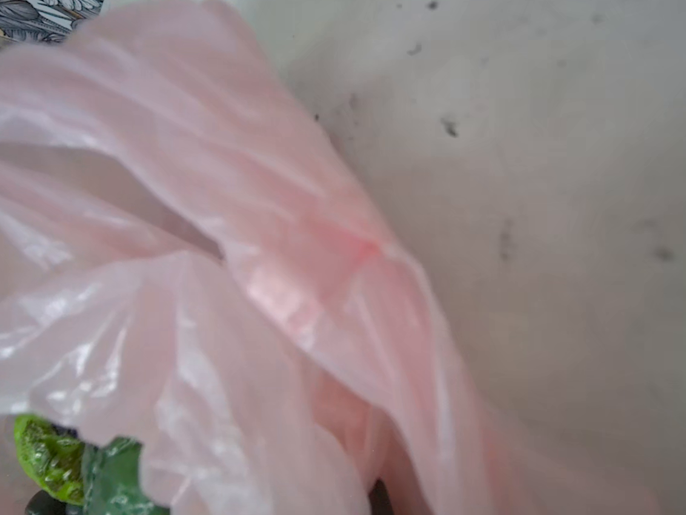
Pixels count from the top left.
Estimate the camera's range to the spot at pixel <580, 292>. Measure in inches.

The spot at pixel <580, 292> lies at roughly 2.7 inches from the camera.

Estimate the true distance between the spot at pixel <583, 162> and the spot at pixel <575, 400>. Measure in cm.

The Euclidean distance from the spot at pixel <583, 162> to the spot at pixel <575, 400> measures 3.9 centimetres.

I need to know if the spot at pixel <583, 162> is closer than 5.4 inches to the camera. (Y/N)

Y.

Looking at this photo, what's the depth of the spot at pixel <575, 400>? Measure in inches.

The estimated depth of the spot at pixel <575, 400> from the camera is 2.7 inches.

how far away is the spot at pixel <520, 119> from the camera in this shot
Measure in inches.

Looking through the camera, the spot at pixel <520, 119> is about 3.1 inches away.

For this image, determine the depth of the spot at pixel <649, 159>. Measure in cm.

Looking through the camera, the spot at pixel <649, 159> is about 6.2 centimetres away.

